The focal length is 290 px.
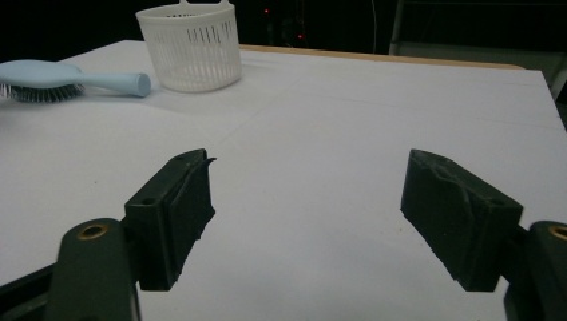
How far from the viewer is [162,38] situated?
345 millimetres

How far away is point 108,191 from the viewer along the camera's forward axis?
0.232m

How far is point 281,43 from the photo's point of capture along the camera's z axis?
191.7cm

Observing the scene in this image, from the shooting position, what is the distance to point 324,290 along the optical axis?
0.505 ft

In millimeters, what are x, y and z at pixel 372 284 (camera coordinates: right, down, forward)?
(48, 66, 155)

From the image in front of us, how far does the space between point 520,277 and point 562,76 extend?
1675 mm

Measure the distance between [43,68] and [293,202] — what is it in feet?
1.343

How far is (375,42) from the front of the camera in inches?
62.84

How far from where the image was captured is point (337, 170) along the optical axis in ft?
0.769

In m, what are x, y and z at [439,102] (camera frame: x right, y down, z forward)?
(0.173, -0.064, 0.321)

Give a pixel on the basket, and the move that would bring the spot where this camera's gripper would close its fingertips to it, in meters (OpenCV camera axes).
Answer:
(190,46), offset (-0.119, -0.142, 0.233)

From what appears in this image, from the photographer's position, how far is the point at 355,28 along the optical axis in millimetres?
1627

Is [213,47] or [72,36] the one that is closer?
[213,47]

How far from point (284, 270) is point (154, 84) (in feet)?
1.200

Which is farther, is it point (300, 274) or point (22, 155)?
point (22, 155)

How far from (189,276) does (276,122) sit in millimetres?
183

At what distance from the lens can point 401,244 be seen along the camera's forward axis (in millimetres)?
174

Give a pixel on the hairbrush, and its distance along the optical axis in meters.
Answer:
(72, 79), 0.385 meters

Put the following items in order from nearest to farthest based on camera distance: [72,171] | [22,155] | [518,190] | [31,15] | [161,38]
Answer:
[518,190] → [72,171] → [22,155] → [161,38] → [31,15]
